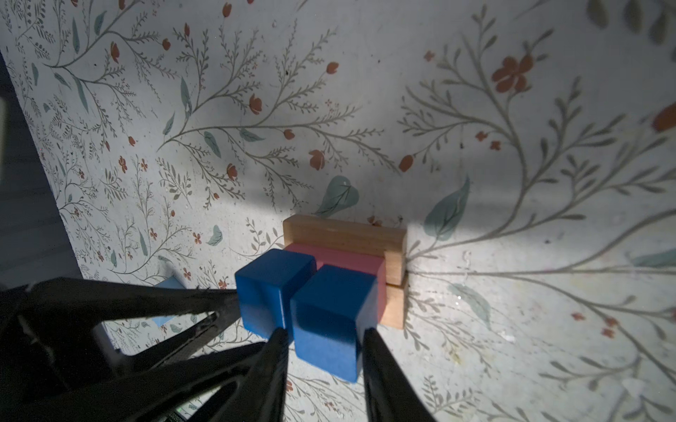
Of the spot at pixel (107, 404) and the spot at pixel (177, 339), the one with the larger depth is the spot at pixel (177, 339).
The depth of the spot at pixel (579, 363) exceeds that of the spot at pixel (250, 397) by 46 mm.
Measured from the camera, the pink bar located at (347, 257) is 126 mm away.
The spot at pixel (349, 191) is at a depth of 140 mm.
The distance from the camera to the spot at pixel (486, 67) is 97 mm.
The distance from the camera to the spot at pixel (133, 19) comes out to 193 mm.
